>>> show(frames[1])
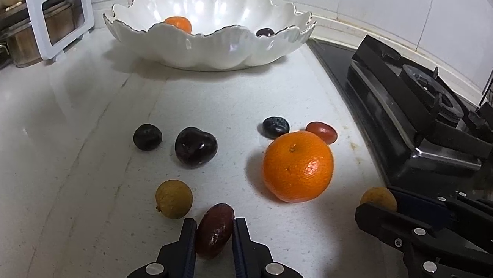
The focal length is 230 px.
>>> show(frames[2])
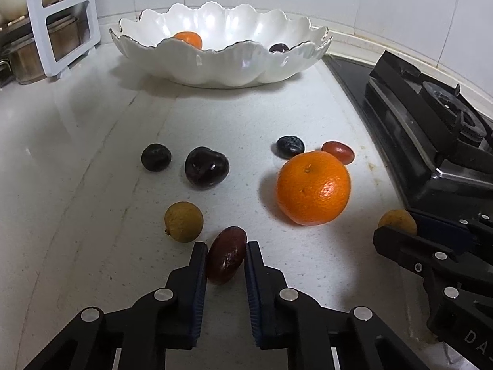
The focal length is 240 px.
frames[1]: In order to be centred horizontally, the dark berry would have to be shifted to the right.
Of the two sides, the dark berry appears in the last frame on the left.
